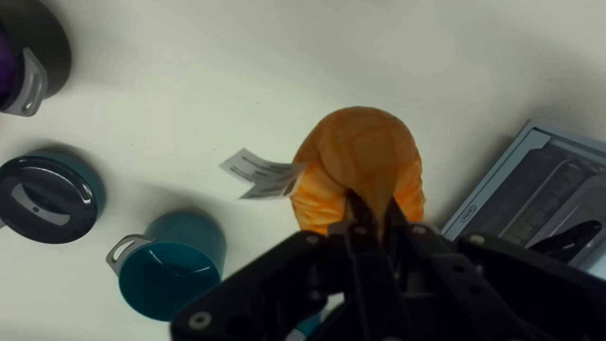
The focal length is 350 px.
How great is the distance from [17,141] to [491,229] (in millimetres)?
558

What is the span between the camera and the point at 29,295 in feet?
1.56

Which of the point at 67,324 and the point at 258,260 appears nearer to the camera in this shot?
the point at 258,260

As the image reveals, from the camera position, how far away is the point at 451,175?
0.47 meters

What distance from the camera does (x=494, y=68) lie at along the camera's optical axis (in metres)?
0.42

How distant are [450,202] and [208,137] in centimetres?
33.4

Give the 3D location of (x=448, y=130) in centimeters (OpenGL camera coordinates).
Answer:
(18.3, 5.4, -44.2)

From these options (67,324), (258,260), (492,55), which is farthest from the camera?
(67,324)

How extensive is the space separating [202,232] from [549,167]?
40.3 centimetres

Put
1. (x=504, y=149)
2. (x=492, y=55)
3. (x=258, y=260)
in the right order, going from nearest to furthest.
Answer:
(x=258, y=260)
(x=492, y=55)
(x=504, y=149)

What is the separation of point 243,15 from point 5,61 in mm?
212

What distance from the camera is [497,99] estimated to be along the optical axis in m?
0.43

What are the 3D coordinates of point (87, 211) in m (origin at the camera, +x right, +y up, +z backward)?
(-0.252, -0.046, -0.404)

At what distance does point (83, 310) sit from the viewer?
0.49m

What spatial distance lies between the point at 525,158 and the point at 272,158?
0.997 feet

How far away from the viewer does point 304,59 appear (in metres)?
0.39

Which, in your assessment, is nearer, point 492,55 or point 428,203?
point 492,55

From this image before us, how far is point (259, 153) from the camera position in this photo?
1.407 feet

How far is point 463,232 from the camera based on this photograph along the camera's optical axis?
44.8 cm

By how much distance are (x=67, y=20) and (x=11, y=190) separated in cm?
19.5

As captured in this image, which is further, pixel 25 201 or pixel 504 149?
pixel 504 149

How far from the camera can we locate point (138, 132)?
15.94 inches

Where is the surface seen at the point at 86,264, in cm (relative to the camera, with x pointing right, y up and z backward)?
(-29.2, -12.4, -46.5)
